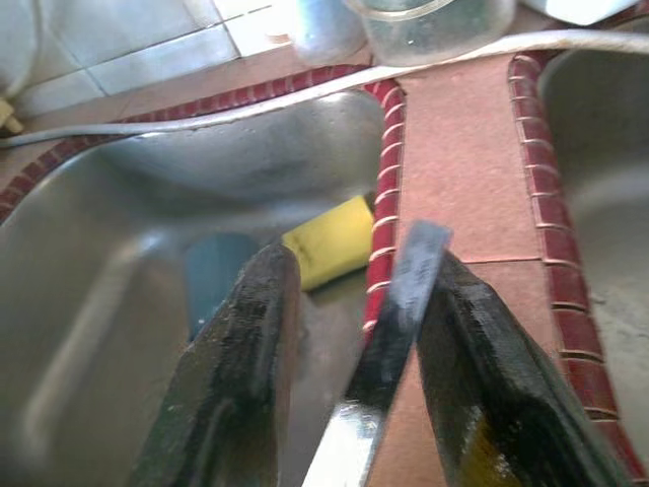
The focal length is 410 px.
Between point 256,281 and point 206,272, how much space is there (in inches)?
12.00

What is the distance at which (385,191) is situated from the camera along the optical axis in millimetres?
231

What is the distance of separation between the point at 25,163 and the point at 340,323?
0.39m

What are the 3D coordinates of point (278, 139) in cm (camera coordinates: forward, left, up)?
(37.2, 4.3, 9.1)

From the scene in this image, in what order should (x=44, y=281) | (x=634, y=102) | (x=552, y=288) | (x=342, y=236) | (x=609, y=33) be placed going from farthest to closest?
1. (x=44, y=281)
2. (x=342, y=236)
3. (x=634, y=102)
4. (x=609, y=33)
5. (x=552, y=288)

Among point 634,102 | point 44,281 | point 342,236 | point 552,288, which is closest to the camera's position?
point 552,288

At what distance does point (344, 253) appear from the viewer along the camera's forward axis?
376 mm

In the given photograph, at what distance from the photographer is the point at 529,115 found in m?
0.23

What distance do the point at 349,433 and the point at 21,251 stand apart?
469mm

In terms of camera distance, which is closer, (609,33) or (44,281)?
(609,33)

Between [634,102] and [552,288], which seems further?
[634,102]

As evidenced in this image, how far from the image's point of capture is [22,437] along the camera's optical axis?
0.39 metres

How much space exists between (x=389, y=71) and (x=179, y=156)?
0.23 metres

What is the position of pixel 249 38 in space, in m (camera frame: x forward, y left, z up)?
(0.399, 0.074, 0.198)

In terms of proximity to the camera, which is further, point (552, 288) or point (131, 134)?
point (131, 134)

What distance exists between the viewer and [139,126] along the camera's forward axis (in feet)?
1.31

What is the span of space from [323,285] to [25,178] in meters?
0.34

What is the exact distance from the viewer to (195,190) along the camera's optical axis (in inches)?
17.64

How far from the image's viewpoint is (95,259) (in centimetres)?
47.7

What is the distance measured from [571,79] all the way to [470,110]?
0.09m

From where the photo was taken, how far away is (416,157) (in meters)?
0.24

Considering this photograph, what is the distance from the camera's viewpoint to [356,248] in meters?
0.37

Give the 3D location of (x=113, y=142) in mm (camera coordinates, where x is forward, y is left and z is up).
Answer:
(424, 222, 102)
